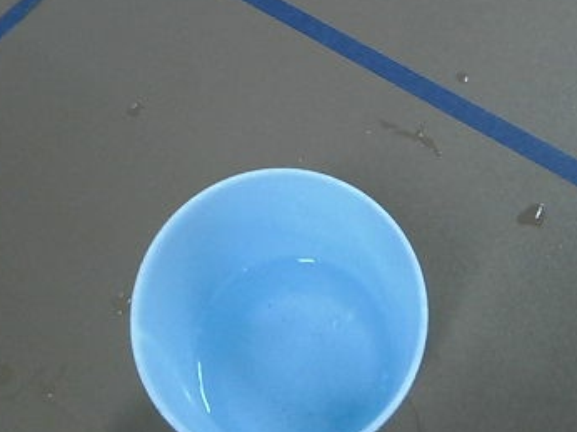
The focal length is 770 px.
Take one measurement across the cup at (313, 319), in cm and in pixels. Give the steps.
Real span ≈ 7.5 cm
Opposite edges: (130, 319), (426, 319)
Span in pixels = 426 − 130 = 296 px
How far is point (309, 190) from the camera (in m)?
0.218
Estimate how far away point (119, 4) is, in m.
0.363
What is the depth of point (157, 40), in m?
0.349
